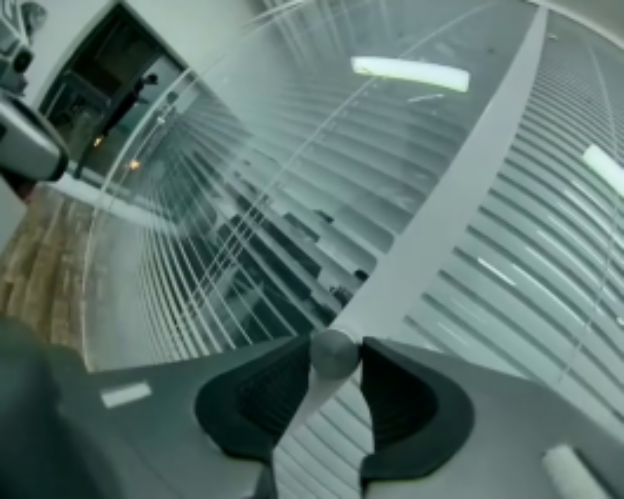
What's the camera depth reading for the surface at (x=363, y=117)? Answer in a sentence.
Its depth is about 19.1 cm.
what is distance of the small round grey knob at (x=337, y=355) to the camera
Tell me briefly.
Maybe 10.0 cm.
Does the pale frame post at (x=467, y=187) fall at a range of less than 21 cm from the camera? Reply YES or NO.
YES
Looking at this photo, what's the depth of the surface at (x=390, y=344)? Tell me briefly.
Approximately 8.2 cm.
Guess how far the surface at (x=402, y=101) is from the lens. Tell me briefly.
Maybe 17.4 cm.
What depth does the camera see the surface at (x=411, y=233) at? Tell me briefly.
10.7 cm from the camera.
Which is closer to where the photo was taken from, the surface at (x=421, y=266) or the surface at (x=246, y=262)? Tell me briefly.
The surface at (x=421, y=266), it seems.
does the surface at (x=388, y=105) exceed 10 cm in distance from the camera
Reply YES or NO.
YES
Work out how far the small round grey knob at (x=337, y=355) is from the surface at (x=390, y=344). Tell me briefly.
About 3.3 cm, straight-line.
